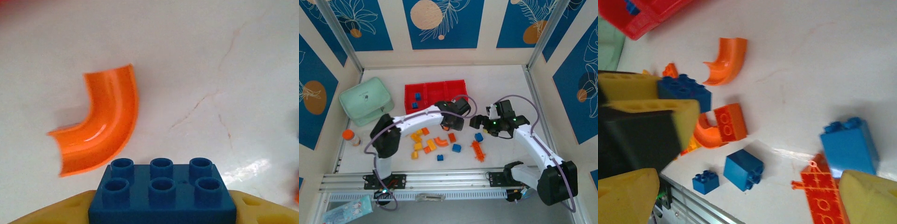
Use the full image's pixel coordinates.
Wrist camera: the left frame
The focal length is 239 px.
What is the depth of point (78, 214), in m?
0.072
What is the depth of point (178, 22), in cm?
16.9
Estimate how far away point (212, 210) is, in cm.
7.5
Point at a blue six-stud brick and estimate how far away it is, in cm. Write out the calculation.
Position in the image: (162, 206)
Edge pixels: (89, 207), (235, 207)
Span in pixels = 235 - 89 = 146 px
Real span ≈ 4.7 cm
Distance = focal length × real span / span in pixels = 239 × 4.7 / 146 = 7.7 cm
